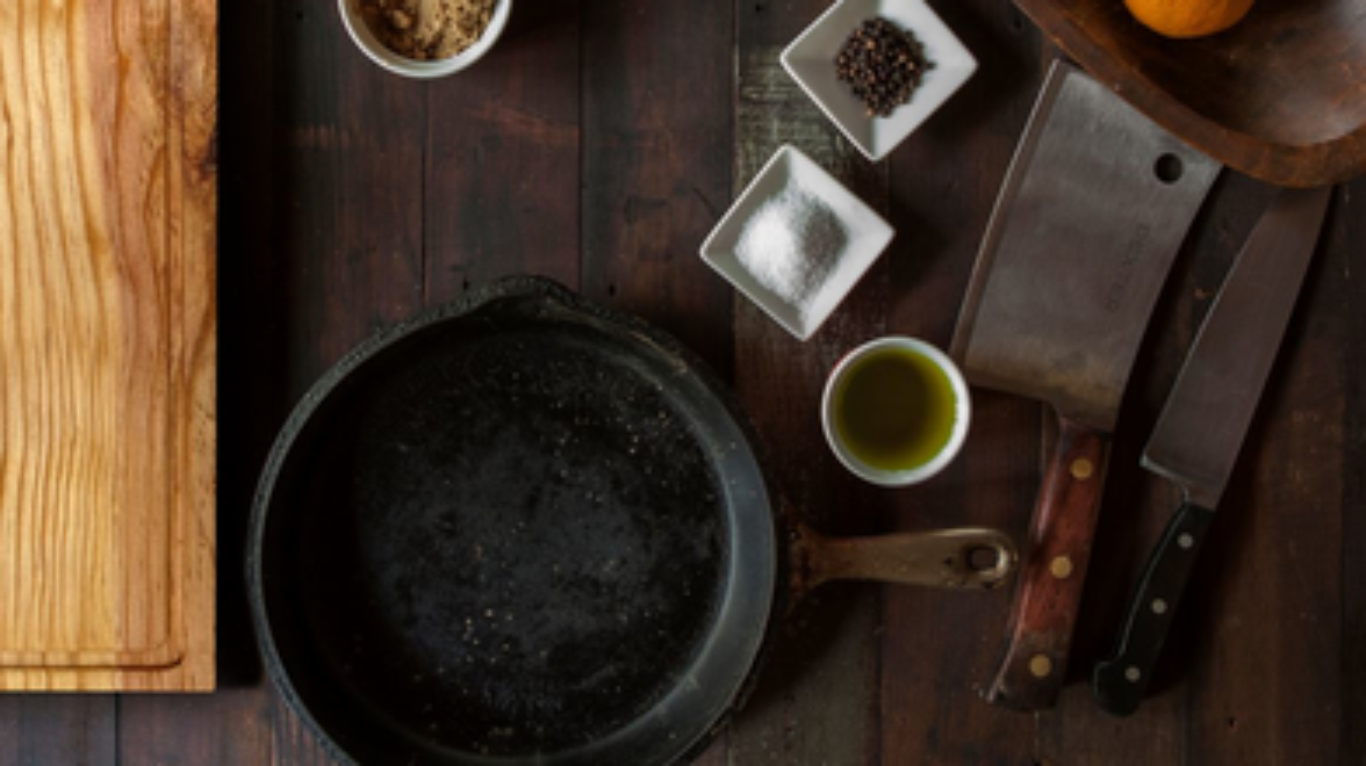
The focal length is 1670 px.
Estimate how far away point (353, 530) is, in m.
0.907
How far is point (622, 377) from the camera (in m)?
0.907
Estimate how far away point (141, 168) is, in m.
0.889
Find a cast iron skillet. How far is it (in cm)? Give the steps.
Position in the image: (531, 558)
Edge pixels: (245, 572), (1005, 544)
Size in pixels = sqrt((1005 - 245)^2 + (572 - 544)^2) = 761 px
Real size ≈ 41.1 cm
Depth = focal length * real size / size in pixels = 1670 * 41.1 / 761 = 90.2 cm
